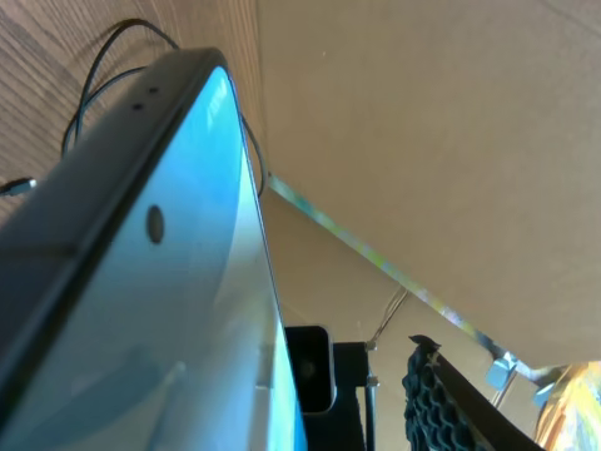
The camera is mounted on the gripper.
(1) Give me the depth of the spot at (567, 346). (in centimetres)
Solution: 76.9
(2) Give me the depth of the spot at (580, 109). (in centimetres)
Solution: 39.6
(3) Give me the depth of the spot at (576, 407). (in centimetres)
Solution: 97.3
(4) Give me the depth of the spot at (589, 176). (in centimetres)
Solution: 45.2
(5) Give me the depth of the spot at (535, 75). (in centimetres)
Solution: 39.8
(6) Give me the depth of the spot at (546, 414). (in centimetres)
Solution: 96.2
